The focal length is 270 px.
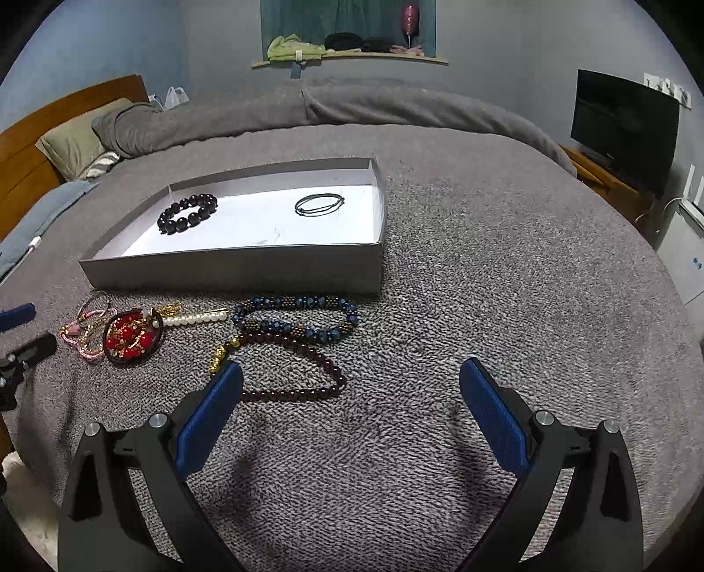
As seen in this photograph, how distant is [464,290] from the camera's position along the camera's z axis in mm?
169

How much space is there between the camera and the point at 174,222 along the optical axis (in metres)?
0.26

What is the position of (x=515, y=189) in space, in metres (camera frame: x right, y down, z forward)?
(0.228, -0.135, 0.301)

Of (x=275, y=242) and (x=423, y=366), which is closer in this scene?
(x=423, y=366)

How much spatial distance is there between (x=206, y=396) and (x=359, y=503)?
87 millimetres

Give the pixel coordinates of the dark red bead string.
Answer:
(304, 370)

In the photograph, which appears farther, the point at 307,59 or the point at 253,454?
the point at 307,59

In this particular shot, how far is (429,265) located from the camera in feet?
0.62

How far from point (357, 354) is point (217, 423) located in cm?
8.6

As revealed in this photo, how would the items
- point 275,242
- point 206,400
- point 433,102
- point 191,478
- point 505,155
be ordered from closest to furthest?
1. point 206,400
2. point 191,478
3. point 275,242
4. point 505,155
5. point 433,102

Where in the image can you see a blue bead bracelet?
[299, 319]

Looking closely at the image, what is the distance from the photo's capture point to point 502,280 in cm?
17.3

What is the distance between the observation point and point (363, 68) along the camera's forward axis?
65.68 inches

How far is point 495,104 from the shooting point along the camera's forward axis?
1695 millimetres

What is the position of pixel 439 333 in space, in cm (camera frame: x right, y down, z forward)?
(5.3, 2.6, 15.1)

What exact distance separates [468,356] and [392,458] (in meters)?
0.07

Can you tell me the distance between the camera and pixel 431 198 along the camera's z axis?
27.4 centimetres

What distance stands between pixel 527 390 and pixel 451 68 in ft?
8.15

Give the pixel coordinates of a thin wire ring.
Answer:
(319,204)

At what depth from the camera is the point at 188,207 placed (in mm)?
311

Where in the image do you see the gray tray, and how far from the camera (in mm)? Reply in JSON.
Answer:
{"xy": [238, 269], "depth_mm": 161}

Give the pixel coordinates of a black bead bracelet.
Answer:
(187, 213)
